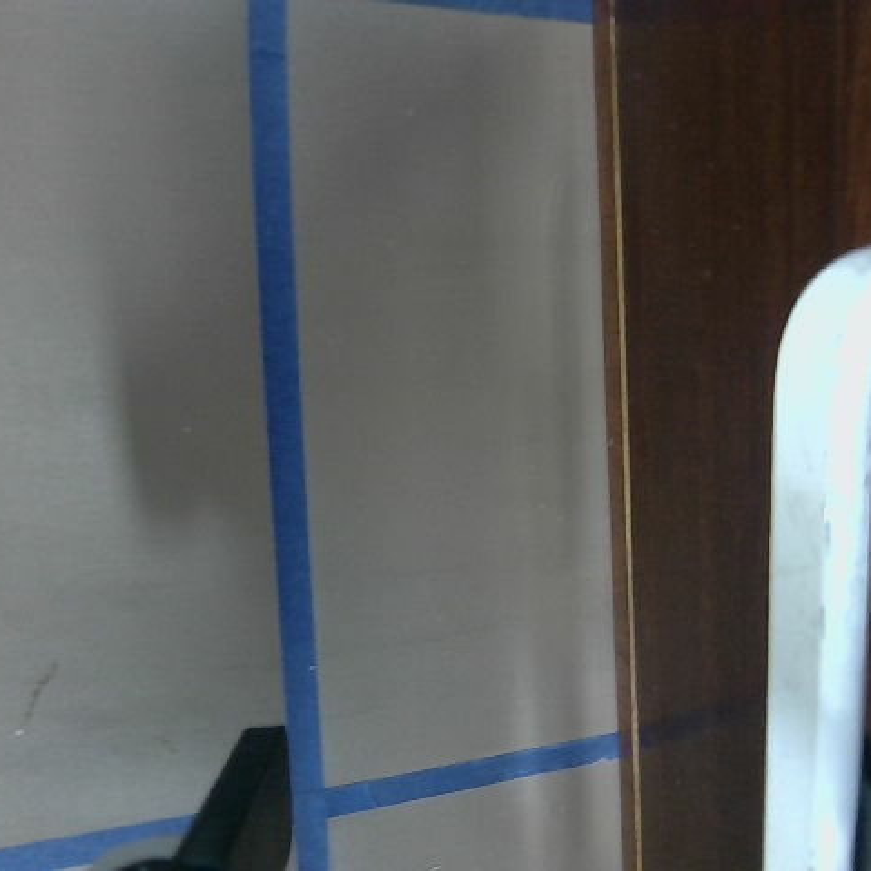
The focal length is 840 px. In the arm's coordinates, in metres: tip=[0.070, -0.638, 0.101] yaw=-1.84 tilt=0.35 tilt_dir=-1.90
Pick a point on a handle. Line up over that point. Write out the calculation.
Handle: at (826, 547)
Going straight down, the gripper lands at: (399, 582)
Error right in the picture ≈ 0.025 m
Error up in the picture ≈ 0.045 m
Picture right, in the arm's axes = (cos(yaw), sin(yaw)) = (cos(-1.84), sin(-1.84)) = (-0.266, -0.964)
Picture up, in the arm's axes = (-sin(yaw), cos(yaw)) = (0.964, -0.266)
Move = error right × picture right + error up × picture up = 0.025 × (-0.266, -0.964) + 0.045 × (0.964, -0.266) = (0.037, -0.036) m
New position = tip + move = (0.070, -0.638) + (0.037, -0.036) = (0.107, -0.674) m
Length of the move = √(0.037² + (-0.036)²) = 0.052 m
Lined up already (within 0.02 m)? 0.052 ≥ 0.02, so no
